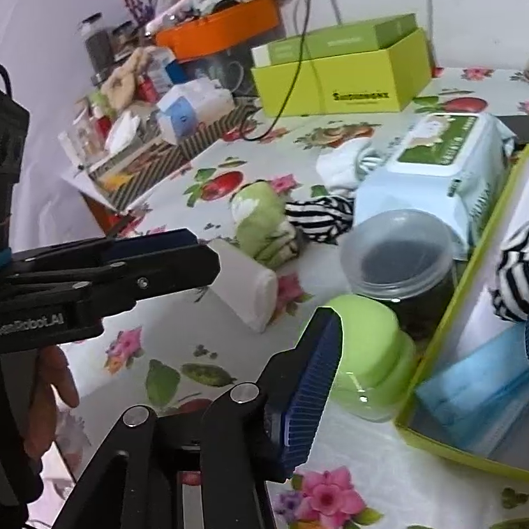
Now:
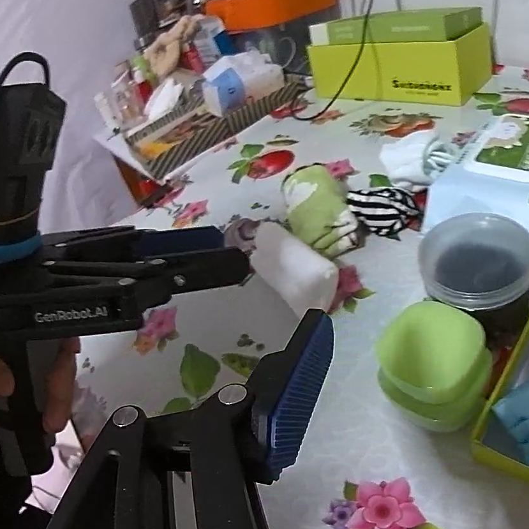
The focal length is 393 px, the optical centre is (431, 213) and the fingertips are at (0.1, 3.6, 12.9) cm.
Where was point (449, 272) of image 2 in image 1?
[371, 268]
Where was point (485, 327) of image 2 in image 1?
[400, 316]
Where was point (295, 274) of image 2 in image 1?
[240, 285]
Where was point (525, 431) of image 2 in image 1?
[447, 412]
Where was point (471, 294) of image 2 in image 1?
[389, 286]
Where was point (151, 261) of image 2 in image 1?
[112, 265]
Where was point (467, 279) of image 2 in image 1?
[388, 273]
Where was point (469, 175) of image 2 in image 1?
[392, 175]
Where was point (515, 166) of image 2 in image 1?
[434, 162]
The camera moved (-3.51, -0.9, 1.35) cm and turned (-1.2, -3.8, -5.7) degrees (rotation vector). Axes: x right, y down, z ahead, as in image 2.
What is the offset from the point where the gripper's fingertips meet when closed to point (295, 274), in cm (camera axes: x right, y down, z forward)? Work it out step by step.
Same point in image 1: (240, 285)
Lens distortion: too large to triangulate
Estimated depth ≈ 26.9 cm
Right of the camera ≈ -9.8 cm
Down from the camera ≈ 4.4 cm
Offset = (right, down, depth) - fingertips = (-9.8, 4.4, 26.9) - (0.1, 3.6, 12.9) = (-9.9, 0.8, 14.0) cm
If I closed now, would that point be between the fingertips? no
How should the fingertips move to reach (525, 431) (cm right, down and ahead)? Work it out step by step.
Same point in image 1: (447, 412)
Lens distortion: too large to triangulate
Estimated depth ≈ 16.5 cm
Right of the camera ≈ 4.5 cm
Down from the camera ≈ 10.5 cm
Offset = (right, down, depth) - fingertips = (4.5, 10.5, 16.5) - (0.1, 3.6, 12.9) = (4.4, 6.9, 3.6) cm
If I closed now, would that point be between the fingertips? no
